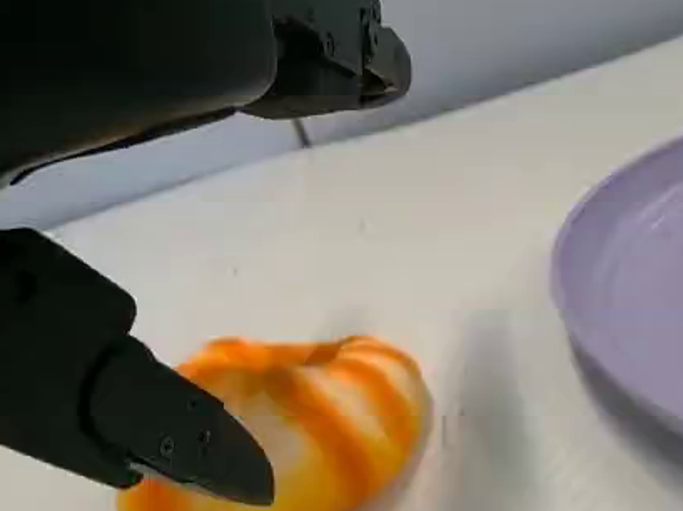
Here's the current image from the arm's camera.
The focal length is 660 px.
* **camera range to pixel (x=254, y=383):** 197 millimetres
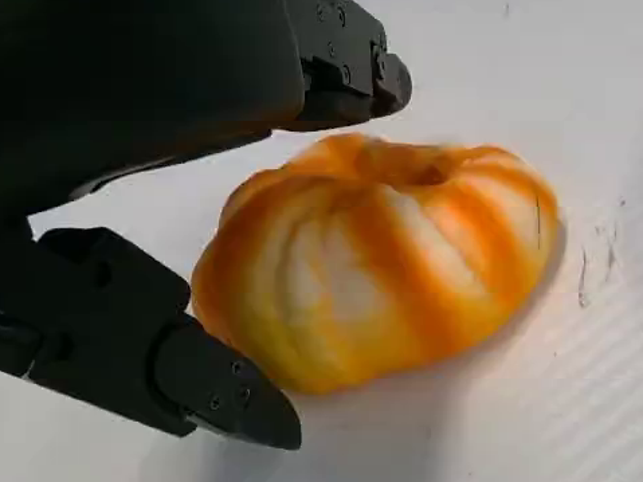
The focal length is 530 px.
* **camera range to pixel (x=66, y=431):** 209 millimetres
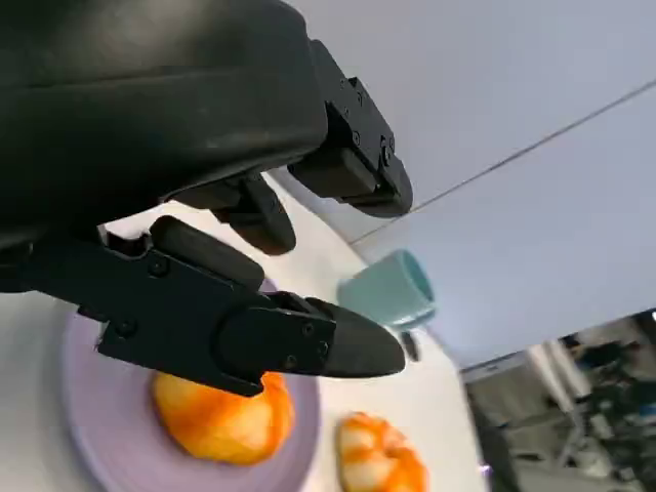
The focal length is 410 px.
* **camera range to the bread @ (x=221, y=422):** 222 millimetres
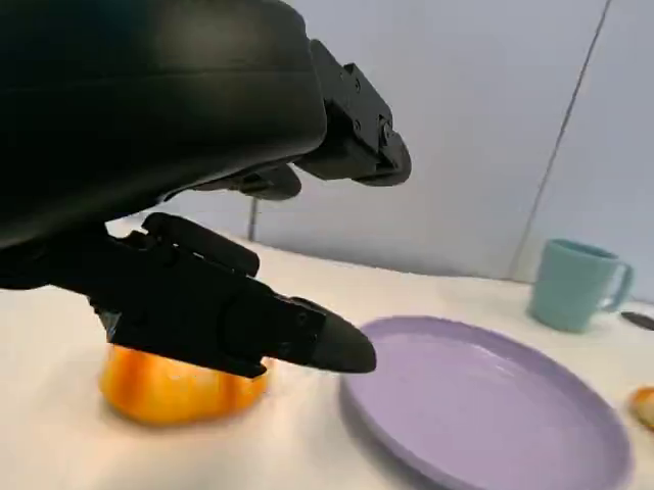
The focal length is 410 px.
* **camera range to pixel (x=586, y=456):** 264 millimetres
